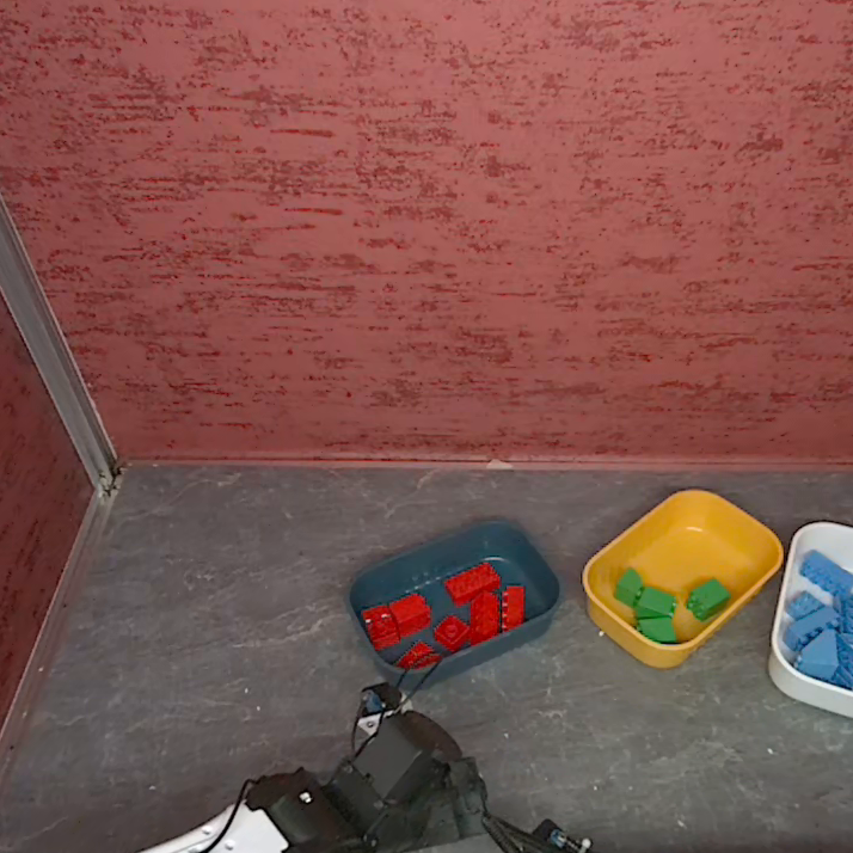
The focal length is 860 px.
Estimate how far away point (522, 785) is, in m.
0.946
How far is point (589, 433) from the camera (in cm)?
122.8
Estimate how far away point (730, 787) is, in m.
0.935
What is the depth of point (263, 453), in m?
1.260
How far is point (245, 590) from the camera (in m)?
1.111
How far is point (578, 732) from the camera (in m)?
0.981
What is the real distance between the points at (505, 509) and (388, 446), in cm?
20.2
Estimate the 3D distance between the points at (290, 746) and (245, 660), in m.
0.131
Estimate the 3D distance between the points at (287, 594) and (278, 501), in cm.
16.6
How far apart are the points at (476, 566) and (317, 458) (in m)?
0.332
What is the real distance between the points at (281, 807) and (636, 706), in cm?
51.8
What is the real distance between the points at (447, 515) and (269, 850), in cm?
68.1
